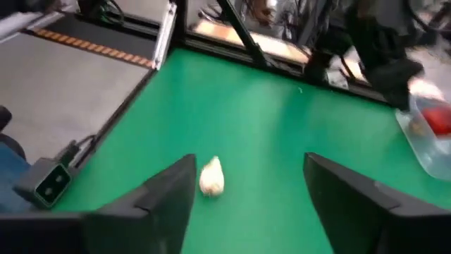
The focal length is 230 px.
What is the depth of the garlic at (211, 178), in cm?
35.8
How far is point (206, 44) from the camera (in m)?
0.621
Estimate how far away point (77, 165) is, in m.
0.351
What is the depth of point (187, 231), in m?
0.314
